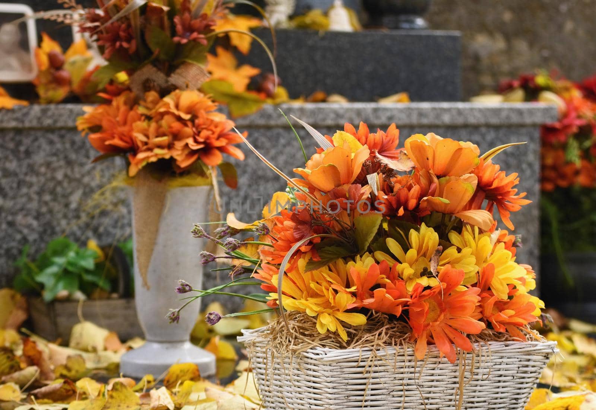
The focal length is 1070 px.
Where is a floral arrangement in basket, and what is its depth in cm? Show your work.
Pixel: (387, 244)
Edge pixels: (196, 235), (515, 247)
Apparent size = sqrt((515 - 196)^2 + (247 - 235)^2) = 319 px
Real size ≈ 33.9 cm
Distance from the camera = focal length * real size / apparent size = 1070 * 33.9 / 319 = 113.7 cm
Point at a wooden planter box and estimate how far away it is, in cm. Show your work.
Pixel: (90, 310)
Edge pixels: (30, 316), (136, 317)
Apparent size = sqrt((136 - 30)^2 + (317 - 316)^2) = 106 px
Real size ≈ 18.0 cm
Distance from the camera = focal length * real size / apparent size = 1070 * 18.0 / 106 = 181.7 cm
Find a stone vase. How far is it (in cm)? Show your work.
Pixel: (163, 273)
Edge pixels: (159, 374), (167, 186)
Apparent size = sqrt((167 - 159)^2 + (374 - 186)^2) = 188 px
Real size ≈ 27.0 cm
Distance from the camera = focal length * real size / apparent size = 1070 * 27.0 / 188 = 153.7 cm
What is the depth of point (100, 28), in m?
1.465
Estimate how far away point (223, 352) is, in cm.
171.0
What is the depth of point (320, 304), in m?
1.119
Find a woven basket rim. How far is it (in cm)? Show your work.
Pixel: (392, 350)
Edge pixels: (237, 338), (557, 350)
Apparent size = sqrt((557 - 237)^2 + (350 - 338)^2) = 320 px
Real size ≈ 34.0 cm
Distance from the camera = focal length * real size / apparent size = 1070 * 34.0 / 320 = 113.7 cm
